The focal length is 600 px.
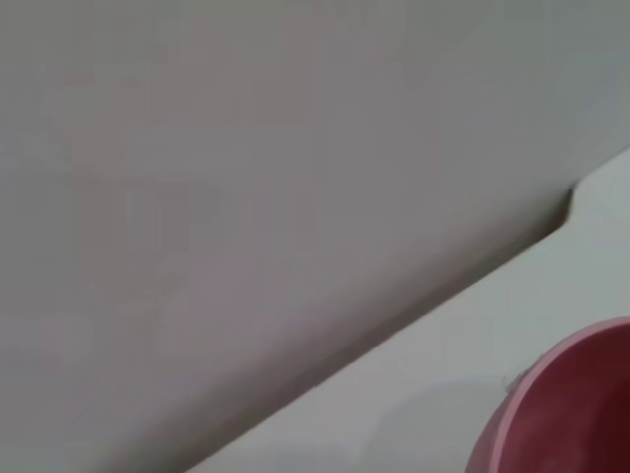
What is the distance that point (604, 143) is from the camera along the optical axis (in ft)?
1.470

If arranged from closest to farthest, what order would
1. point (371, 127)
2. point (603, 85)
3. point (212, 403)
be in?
1. point (371, 127)
2. point (212, 403)
3. point (603, 85)

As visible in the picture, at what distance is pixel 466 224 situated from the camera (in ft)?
1.278

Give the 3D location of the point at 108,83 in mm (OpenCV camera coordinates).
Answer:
(-62, -48, 188)

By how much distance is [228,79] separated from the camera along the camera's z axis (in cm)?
21.4

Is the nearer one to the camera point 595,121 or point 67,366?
point 67,366

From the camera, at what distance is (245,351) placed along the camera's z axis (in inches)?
12.73

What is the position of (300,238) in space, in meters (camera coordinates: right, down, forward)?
(-0.004, 0.000, 0.294)

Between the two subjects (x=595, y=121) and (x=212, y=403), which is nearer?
(x=212, y=403)

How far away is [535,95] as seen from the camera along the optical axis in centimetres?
34.8

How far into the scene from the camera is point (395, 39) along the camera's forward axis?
0.252m

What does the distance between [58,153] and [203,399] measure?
0.177 metres

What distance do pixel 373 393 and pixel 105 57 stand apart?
234 millimetres

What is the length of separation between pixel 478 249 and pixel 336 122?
0.671 ft

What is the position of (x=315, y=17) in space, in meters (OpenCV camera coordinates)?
(0.003, -0.081, 0.221)

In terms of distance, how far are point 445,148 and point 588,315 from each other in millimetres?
145

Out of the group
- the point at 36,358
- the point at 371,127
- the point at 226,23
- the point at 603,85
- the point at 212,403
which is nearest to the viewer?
the point at 226,23

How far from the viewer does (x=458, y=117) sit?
0.314 m

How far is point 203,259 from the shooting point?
0.261m

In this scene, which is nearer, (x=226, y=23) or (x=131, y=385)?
(x=226, y=23)

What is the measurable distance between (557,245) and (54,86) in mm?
343

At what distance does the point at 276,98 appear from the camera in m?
0.232
